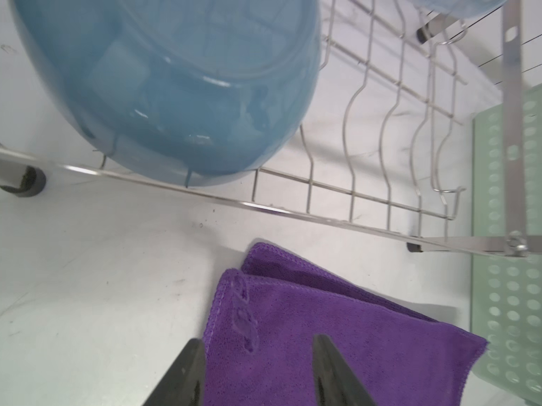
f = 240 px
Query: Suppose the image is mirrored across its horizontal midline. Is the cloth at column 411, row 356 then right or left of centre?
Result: Right.
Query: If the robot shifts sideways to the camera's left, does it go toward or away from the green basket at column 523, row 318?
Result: Away from.
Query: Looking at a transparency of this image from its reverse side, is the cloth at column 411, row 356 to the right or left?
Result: Left.
